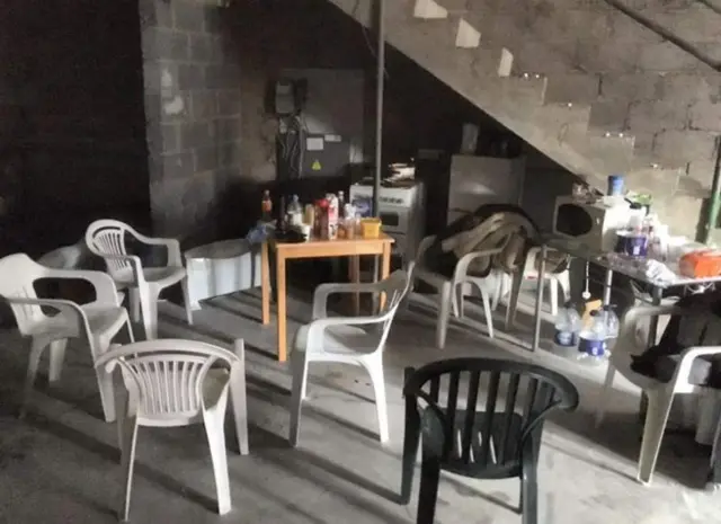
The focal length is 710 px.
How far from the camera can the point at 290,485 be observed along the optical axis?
2.70m

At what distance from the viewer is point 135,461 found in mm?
2842

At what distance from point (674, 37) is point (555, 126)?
79 centimetres

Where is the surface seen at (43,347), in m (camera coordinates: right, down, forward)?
(-1.39, 0.38, 3.13)

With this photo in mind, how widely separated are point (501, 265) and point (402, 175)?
49.8 inches

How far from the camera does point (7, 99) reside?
5184 mm

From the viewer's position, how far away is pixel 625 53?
15.6ft

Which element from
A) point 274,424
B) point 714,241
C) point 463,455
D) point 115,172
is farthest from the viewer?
point 115,172

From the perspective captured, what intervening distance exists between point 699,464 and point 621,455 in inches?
11.8

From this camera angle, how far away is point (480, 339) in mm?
4137

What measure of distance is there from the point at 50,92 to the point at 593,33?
12.6 feet

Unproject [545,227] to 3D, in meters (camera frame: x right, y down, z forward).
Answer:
(1.38, -0.26, 5.31)

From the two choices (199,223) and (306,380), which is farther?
(199,223)

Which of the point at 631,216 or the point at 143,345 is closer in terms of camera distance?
the point at 143,345

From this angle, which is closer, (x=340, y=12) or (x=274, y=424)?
(x=274, y=424)

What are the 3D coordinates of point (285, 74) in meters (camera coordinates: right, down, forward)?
(-0.57, -1.43, 5.46)

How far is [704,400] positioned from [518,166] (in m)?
2.41

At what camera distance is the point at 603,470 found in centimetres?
284

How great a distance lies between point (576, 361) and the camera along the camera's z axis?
387 cm

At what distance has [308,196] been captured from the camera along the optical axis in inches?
220

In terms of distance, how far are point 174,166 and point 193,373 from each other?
8.18ft

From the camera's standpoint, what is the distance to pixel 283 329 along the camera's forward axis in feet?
12.2

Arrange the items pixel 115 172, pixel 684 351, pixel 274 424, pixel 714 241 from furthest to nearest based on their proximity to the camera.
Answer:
pixel 115 172
pixel 714 241
pixel 274 424
pixel 684 351
